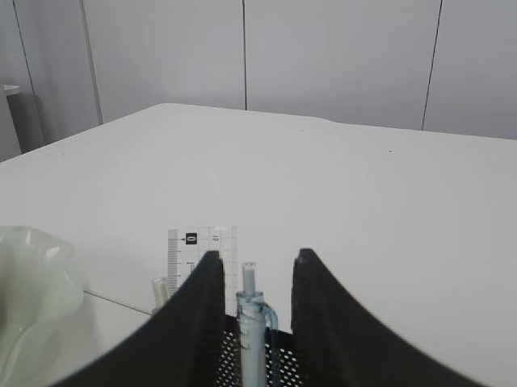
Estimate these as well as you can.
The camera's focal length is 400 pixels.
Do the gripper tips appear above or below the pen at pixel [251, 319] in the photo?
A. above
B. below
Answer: A
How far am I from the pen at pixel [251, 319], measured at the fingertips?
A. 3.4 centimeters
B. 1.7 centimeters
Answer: B
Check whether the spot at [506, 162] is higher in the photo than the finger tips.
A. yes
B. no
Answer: A
